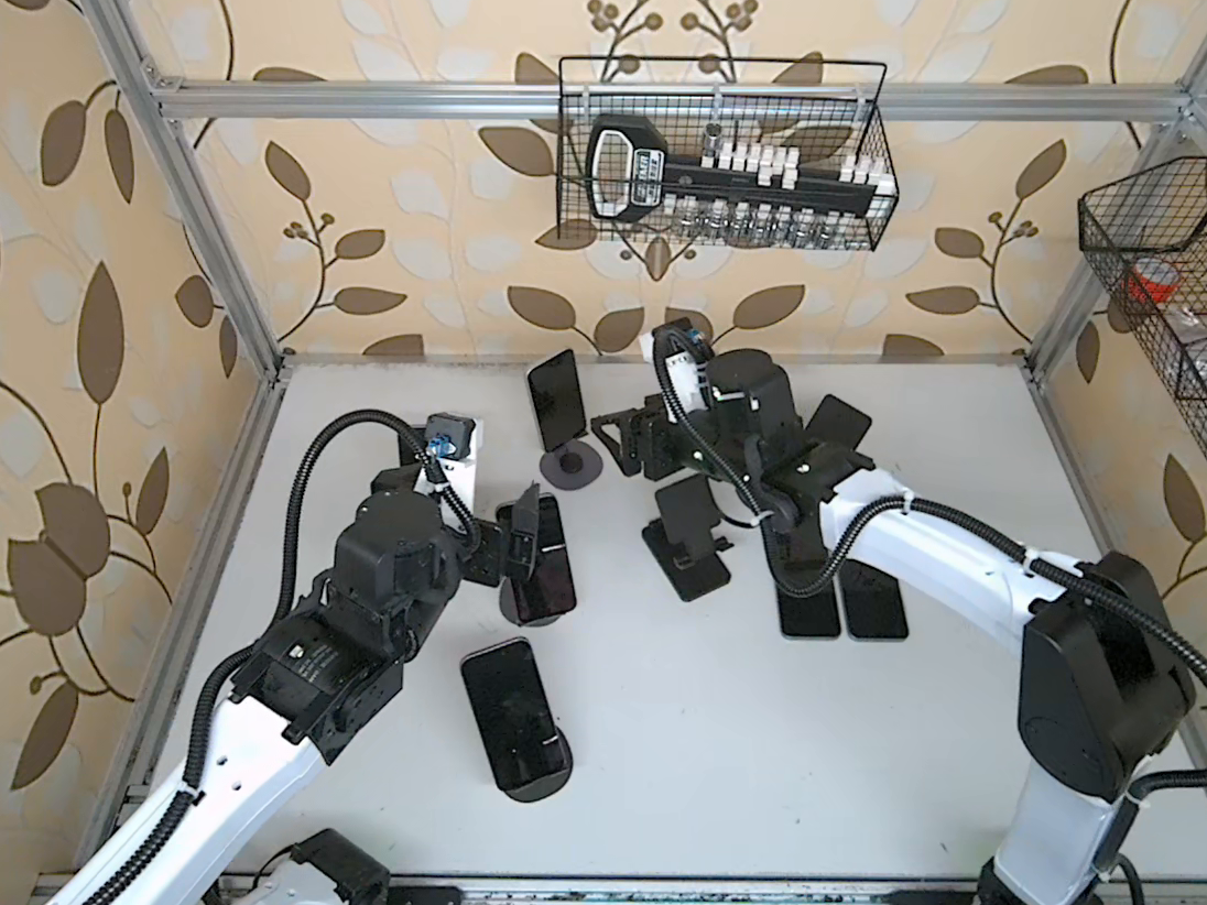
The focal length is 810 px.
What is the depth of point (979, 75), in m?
0.927
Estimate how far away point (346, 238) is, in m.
1.103
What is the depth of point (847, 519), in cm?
60.6
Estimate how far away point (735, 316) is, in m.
1.212
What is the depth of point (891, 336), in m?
1.232
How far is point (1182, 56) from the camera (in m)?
0.907
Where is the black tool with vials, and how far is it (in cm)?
(739, 188), 85.6 cm
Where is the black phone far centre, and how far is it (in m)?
(554, 370), 0.976 m
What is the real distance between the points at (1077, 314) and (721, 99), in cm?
64.3
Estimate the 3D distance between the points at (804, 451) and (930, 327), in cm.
63.9
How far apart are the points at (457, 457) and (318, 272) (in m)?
0.670
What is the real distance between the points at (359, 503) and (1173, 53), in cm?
100.2
